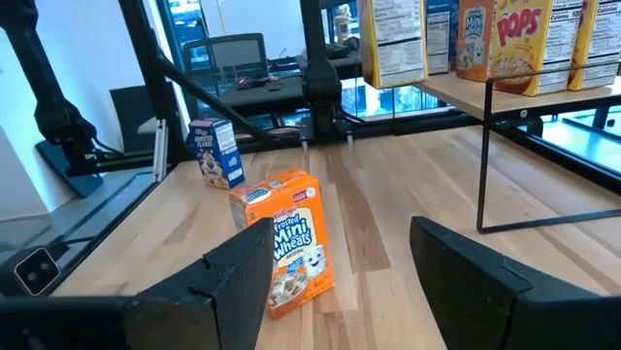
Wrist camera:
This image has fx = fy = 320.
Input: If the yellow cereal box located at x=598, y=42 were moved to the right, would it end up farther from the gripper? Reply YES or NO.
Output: YES
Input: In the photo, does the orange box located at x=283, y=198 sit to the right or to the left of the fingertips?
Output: Left
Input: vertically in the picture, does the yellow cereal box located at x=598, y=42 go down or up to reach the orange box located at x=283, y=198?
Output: Down
